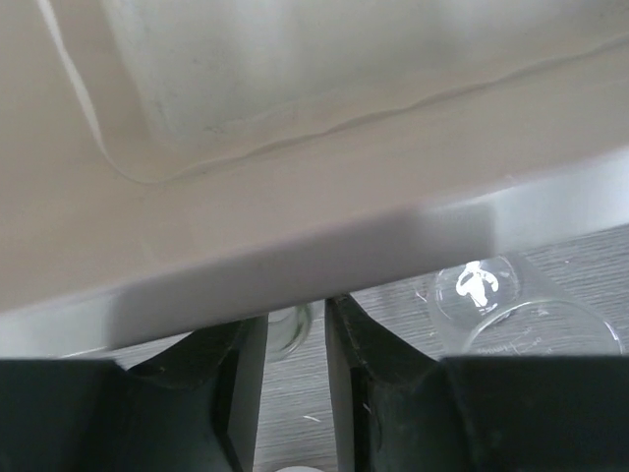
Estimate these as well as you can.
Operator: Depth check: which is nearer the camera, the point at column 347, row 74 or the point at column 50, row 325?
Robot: point at column 50, row 325
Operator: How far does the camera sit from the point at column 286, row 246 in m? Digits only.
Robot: 0.087
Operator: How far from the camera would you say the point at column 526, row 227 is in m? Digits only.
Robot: 0.085
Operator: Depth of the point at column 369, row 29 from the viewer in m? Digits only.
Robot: 0.183
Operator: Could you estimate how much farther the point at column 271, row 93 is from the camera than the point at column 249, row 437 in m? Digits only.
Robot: 0.091
